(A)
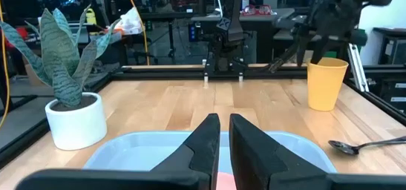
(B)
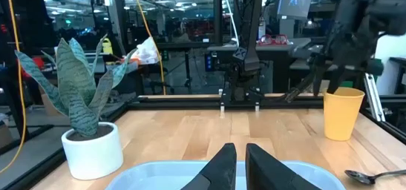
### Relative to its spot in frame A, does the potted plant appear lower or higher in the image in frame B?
lower

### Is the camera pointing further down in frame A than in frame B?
yes

